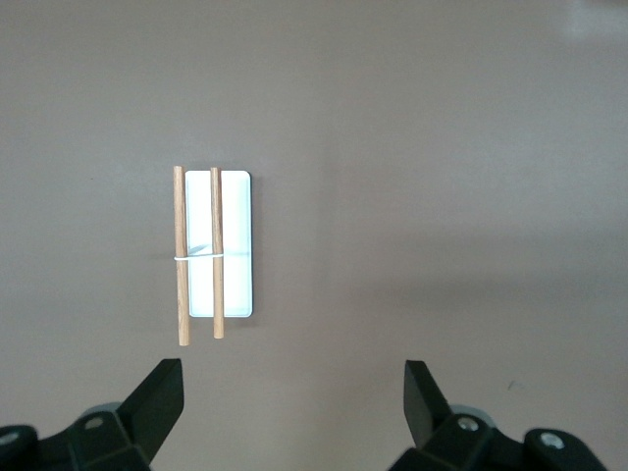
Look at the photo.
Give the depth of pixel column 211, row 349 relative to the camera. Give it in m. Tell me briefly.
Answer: 0.644 m from the camera.
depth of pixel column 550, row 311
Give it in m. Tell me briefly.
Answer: About 0.640 m.
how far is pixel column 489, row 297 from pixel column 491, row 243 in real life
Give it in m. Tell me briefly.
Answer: Estimated: 0.091 m.
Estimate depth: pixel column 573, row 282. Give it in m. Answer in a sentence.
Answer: I'd estimate 0.636 m.
